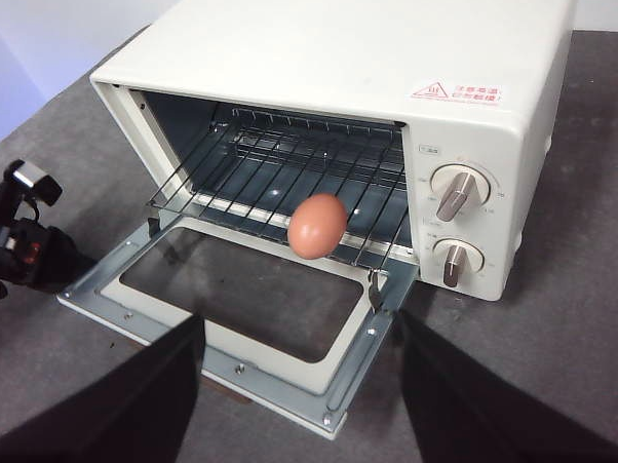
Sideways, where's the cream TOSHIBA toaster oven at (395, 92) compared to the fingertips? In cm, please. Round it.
Right: 6 cm

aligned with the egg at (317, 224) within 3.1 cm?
No

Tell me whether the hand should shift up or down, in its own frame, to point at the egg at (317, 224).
Down

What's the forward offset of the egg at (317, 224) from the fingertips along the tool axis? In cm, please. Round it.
22 cm

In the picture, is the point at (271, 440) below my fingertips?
Yes

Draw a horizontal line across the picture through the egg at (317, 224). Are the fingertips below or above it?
Below

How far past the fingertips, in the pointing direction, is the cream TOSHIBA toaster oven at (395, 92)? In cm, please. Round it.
19 cm

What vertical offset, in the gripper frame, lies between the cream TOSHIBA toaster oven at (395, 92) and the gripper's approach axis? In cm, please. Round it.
Up: 4 cm

